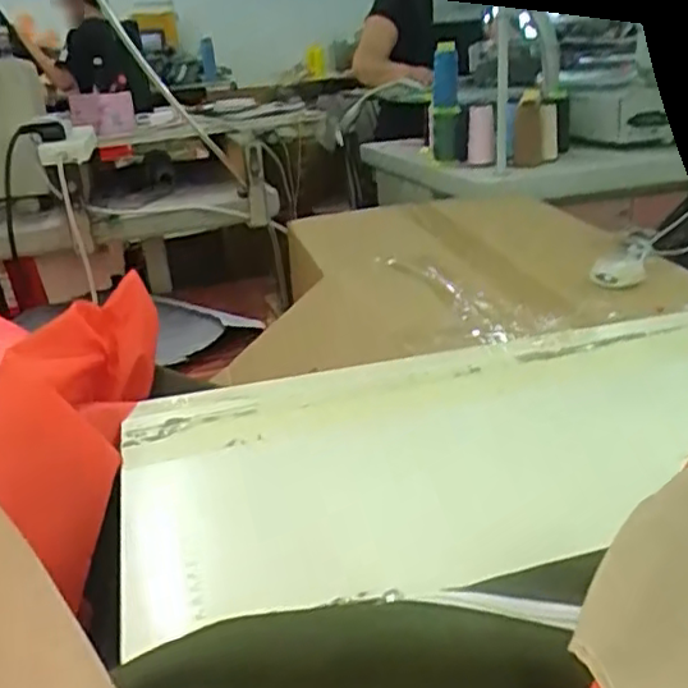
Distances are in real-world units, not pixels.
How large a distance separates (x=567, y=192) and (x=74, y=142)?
32.63 inches

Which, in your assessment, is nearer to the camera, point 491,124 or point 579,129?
point 491,124

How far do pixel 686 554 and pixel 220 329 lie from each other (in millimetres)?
925

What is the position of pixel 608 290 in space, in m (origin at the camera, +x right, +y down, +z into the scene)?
(0.292, -0.059, 0.812)

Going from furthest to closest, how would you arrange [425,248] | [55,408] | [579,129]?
[579,129], [425,248], [55,408]

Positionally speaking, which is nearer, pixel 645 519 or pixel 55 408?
pixel 645 519

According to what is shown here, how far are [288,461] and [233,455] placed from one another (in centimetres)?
4.4

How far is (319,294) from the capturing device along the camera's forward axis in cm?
90.1

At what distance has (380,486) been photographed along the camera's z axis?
573 millimetres

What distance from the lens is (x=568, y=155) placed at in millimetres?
1365

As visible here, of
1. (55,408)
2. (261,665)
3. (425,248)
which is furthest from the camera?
(425,248)

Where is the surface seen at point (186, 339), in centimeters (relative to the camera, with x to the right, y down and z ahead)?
(-23.4, -0.7, 108.6)

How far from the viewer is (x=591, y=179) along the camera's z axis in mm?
1331

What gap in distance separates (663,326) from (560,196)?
692 mm

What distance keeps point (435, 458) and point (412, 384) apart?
0.062 meters

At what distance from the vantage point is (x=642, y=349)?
628mm

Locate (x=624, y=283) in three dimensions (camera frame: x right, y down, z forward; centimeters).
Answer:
(31.3, -6.8, 81.9)

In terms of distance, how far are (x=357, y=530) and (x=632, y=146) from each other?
116.5 cm

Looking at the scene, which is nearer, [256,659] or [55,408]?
[256,659]

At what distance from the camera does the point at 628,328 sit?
2.081 ft

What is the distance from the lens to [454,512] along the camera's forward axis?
23.66 inches

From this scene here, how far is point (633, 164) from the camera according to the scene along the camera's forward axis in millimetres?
1393

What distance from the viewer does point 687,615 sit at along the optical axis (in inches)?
8.81
